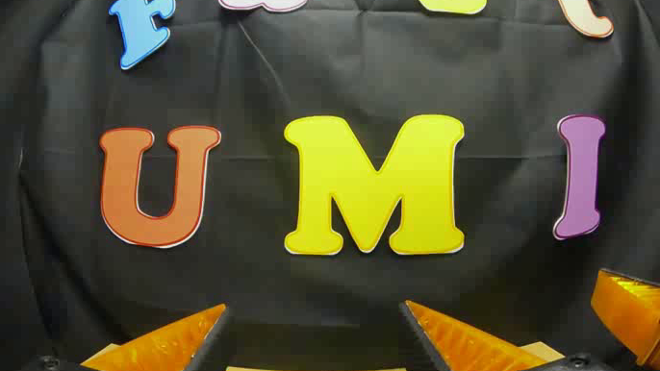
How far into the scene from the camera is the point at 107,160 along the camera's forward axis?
522 millimetres

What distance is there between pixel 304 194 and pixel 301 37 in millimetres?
343

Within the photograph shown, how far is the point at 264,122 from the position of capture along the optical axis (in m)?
0.534

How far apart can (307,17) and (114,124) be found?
18.86 inches

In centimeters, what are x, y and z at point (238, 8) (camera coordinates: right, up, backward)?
(-19.3, 42.4, -52.9)

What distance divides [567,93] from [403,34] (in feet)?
1.336

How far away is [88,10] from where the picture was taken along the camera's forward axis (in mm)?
505

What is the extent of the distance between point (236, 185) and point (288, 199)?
9.8 centimetres

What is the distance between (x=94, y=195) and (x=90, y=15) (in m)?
0.553

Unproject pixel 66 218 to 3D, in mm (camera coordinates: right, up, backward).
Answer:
(-595, -100, -508)

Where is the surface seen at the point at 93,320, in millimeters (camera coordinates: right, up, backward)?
(-567, -390, -516)

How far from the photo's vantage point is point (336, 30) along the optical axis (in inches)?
21.01

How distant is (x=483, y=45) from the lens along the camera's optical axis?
52.2cm

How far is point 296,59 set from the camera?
1.747 ft

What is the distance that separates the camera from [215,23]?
0.534m

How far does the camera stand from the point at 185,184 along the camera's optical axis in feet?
1.733

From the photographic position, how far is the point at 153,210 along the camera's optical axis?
1.739 ft

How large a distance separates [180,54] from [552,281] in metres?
0.978
